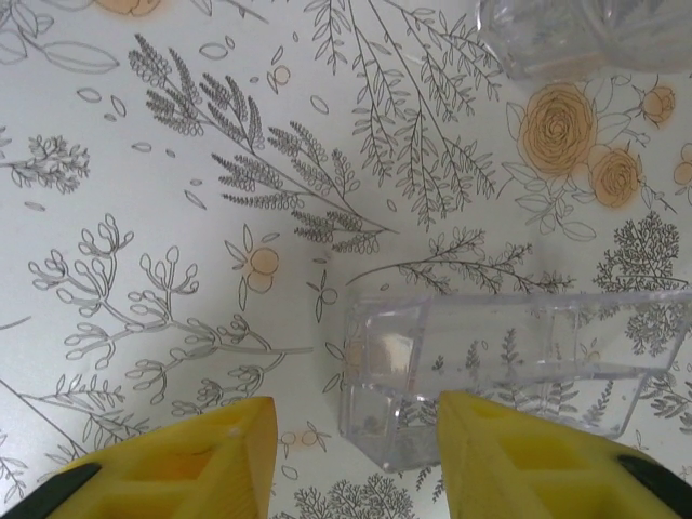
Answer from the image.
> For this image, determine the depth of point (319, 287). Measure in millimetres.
It's about 168 mm away.
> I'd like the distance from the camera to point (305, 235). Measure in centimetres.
Maybe 16.3 cm.
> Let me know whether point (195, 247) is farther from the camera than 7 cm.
yes
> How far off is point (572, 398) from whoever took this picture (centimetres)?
Roughly 21.8 cm from the viewpoint.
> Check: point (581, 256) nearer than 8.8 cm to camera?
no
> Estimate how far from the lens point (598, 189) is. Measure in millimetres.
Close to 197 mm.
